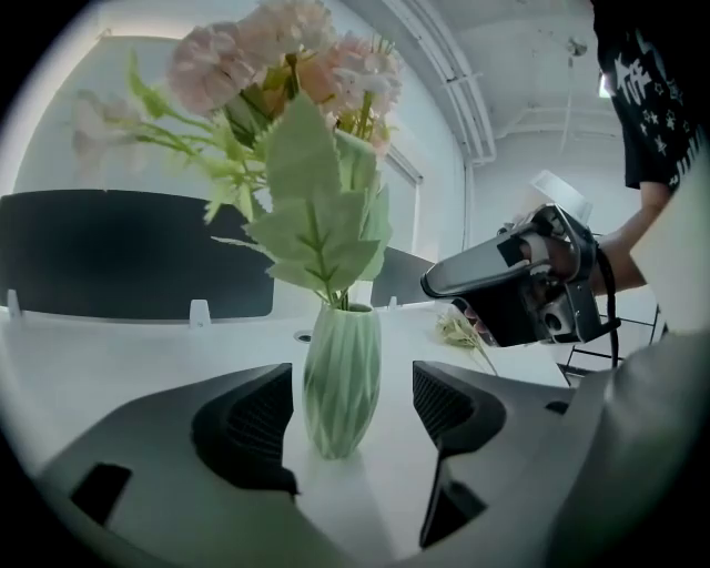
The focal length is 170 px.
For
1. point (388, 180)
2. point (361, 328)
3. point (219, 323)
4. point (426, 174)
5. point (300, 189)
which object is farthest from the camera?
point (426, 174)

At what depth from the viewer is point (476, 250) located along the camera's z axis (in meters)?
0.10

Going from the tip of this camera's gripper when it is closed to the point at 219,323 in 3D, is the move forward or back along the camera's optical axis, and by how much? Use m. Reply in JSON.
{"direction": "forward", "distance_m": 0.189}

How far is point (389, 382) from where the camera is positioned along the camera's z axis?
0.691 feet

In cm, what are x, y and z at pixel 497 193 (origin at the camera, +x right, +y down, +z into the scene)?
(195.6, -121.8, 170.5)

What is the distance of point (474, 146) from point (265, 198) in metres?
2.65

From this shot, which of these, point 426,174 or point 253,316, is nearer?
point 253,316

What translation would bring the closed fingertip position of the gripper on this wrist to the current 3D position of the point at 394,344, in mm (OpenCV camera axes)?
(80, 80, 234)

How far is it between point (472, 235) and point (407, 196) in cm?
135.9

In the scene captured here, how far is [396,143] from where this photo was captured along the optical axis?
0.87m

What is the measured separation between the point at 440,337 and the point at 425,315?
10.87 inches

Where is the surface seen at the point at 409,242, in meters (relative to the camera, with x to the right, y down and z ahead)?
(0.431, -0.312, 1.233)

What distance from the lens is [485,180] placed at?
5.884 ft

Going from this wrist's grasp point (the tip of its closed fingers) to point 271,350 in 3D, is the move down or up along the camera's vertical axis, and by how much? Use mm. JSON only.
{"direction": "down", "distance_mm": 60}

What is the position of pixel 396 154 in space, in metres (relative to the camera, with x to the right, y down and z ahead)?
(0.288, -0.866, 0.952)

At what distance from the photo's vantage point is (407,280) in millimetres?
736

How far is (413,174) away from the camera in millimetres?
1126

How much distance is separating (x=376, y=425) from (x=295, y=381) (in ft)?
0.37

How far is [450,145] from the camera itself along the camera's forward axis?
1.35 m

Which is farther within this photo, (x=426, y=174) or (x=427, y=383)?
(x=426, y=174)

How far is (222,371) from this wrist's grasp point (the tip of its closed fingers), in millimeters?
198

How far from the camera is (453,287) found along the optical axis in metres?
0.11

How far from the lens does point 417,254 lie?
1.26 m

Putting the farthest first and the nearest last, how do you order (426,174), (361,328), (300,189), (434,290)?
(426,174), (434,290), (361,328), (300,189)

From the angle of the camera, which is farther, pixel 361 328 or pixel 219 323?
pixel 219 323

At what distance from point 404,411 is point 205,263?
400 millimetres

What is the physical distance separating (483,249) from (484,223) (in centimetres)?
257.1
